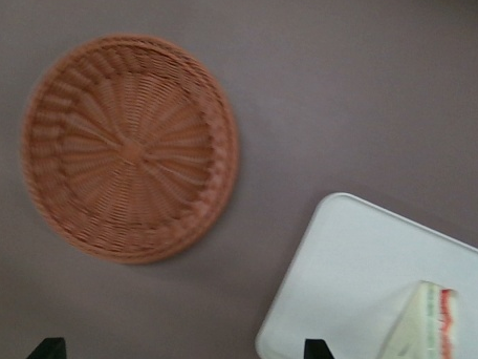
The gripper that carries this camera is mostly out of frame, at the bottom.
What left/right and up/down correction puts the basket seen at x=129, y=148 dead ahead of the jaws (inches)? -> left 4.3 inches and up 3.0 inches
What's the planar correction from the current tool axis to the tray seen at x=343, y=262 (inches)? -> right 7.4 inches and down 3.2 inches
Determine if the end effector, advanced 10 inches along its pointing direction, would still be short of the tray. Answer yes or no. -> yes
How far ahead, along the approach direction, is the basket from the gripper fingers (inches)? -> 16.5 inches
